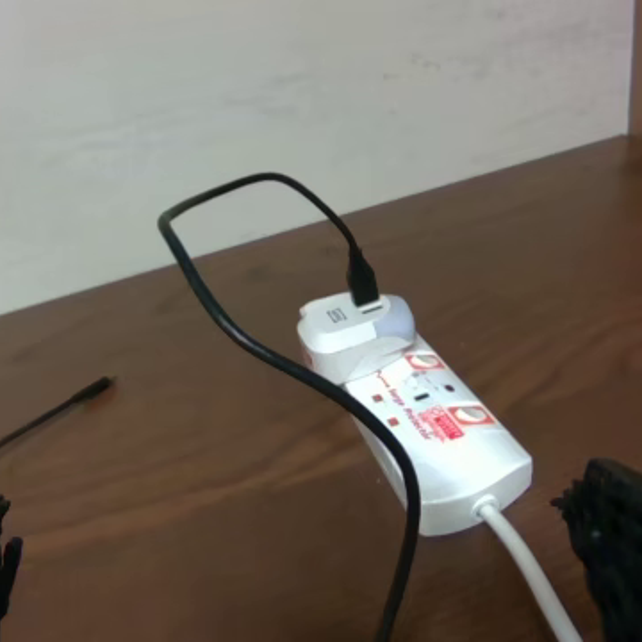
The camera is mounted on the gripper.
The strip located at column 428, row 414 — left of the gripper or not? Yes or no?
No.
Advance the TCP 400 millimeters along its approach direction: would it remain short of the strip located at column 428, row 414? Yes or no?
No.
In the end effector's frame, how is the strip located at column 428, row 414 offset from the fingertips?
87 millimeters to the right, 103 millimeters down, 188 millimeters forward.
